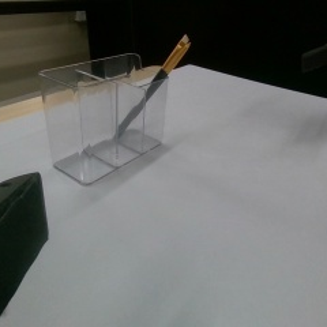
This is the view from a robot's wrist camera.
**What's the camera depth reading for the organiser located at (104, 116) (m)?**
0.271 m

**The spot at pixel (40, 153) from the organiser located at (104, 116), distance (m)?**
0.111 m

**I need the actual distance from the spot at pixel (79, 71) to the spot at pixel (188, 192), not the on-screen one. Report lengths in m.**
0.159 m

